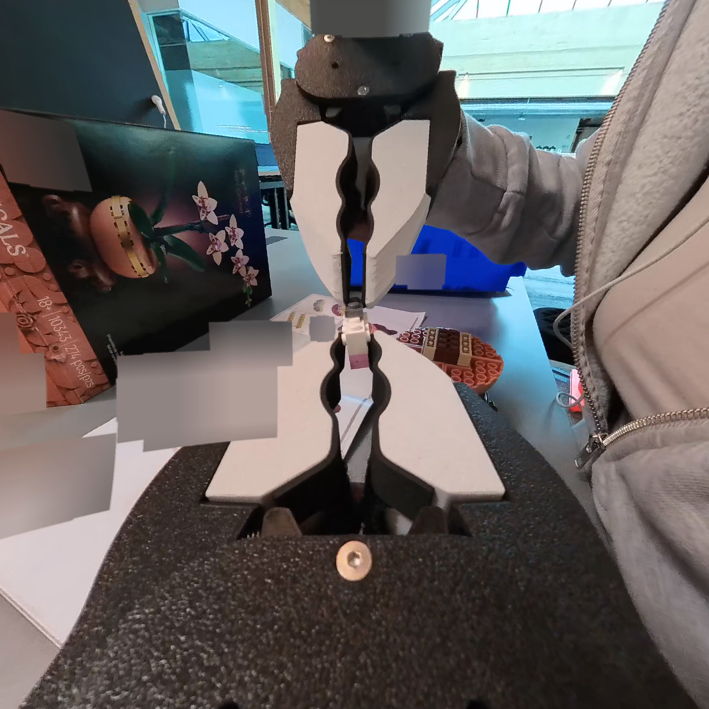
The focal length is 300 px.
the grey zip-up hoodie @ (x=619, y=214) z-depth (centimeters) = 16.5
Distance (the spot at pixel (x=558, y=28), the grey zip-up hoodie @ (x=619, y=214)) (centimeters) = 692.2
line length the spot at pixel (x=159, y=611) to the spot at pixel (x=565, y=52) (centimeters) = 712.7
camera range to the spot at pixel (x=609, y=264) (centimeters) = 17.7
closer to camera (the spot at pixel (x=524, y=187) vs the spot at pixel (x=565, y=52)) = spot at pixel (x=524, y=187)
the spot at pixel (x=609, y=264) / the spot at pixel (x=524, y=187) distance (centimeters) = 8.4
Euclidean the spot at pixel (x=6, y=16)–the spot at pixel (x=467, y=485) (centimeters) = 48.5
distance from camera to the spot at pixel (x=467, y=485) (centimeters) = 6.5
